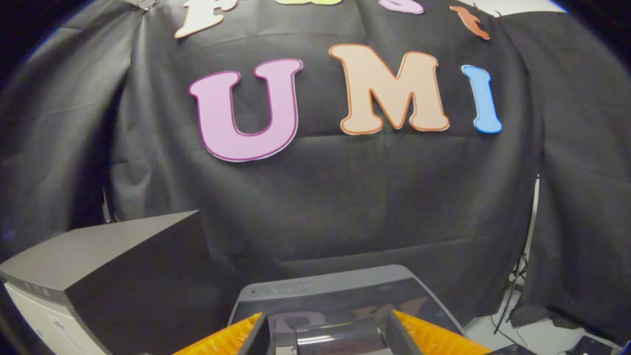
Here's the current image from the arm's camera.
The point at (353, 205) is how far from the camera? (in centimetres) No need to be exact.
~62cm
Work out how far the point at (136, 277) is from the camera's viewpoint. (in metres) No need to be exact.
~0.16m
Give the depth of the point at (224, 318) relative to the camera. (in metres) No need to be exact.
~0.34m
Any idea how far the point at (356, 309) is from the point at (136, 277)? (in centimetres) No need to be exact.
~34cm
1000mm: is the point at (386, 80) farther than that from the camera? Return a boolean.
False
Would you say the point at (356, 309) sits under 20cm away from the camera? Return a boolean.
False
